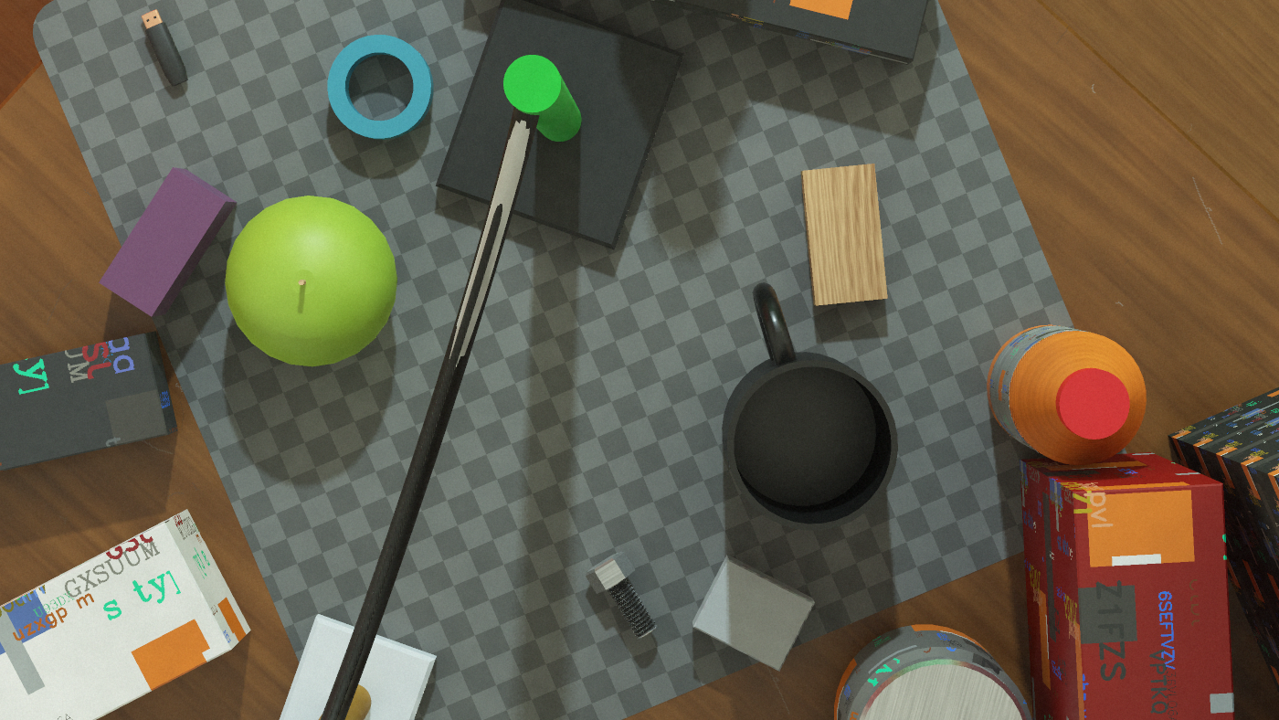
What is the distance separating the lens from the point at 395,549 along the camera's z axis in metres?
1.41

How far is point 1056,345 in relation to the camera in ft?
4.84

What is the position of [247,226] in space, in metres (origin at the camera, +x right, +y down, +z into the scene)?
(-0.181, -0.062, 1.548)

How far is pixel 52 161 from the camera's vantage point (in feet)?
5.23

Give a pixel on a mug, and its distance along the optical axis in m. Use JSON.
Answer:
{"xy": [807, 432], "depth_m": 1.592}

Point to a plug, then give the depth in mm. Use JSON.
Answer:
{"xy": [164, 48], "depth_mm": 1582}

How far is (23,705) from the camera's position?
5.005 ft

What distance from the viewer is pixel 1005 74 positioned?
5.218 ft

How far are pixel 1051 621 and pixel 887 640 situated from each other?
3.75 inches

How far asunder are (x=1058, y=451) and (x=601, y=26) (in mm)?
299

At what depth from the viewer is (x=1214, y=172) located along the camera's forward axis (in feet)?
5.22

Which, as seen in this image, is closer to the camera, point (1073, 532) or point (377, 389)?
point (1073, 532)

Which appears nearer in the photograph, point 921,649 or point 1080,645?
point 1080,645

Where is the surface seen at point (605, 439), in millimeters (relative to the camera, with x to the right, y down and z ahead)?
(-16, 38, 1597)

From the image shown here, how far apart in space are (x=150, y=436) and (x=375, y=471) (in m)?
0.11

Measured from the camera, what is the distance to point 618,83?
157.6cm

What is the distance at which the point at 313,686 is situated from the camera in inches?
62.46

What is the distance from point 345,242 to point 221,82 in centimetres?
11.9
